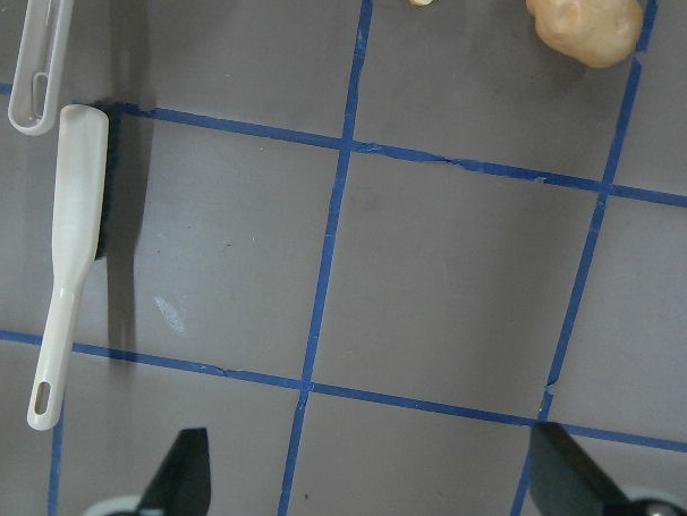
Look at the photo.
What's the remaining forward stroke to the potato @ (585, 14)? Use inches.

Approx. 10.5 inches

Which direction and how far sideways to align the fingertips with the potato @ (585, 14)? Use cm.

18.5 centimetres right

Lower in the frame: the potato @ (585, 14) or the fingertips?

The fingertips

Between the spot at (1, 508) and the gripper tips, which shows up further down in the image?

The spot at (1, 508)

